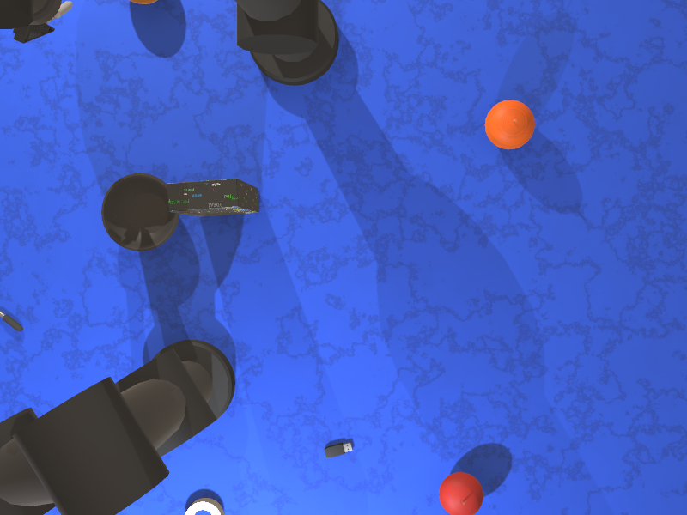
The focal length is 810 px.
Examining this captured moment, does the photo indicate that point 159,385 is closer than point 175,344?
Yes

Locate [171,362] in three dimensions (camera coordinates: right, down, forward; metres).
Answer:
(-0.218, 0.133, 1.023)

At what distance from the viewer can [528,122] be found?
1.124m

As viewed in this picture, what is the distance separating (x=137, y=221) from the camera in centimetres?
120.8

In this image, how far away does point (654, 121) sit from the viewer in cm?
117.3

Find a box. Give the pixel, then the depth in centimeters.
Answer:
(212,197), 103.2 centimeters

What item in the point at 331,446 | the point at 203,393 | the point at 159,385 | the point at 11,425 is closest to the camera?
the point at 11,425

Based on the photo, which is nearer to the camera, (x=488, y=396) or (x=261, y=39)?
(x=261, y=39)

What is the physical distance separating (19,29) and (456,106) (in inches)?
23.51

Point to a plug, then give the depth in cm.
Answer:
(337, 449), 119.3 cm

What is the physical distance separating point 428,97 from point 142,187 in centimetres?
44.3

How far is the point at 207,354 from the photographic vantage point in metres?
1.174

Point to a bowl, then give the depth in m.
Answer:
(138,212), 1.208 m

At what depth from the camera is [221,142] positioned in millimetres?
1204

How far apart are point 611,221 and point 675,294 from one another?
0.465 ft

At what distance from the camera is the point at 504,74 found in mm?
1183

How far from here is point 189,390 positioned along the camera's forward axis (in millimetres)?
1023

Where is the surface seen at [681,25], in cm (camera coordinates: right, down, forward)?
(48.8, -33.6, 116.9)

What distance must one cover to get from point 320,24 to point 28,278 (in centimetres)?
57.8

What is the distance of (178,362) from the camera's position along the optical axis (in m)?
1.037
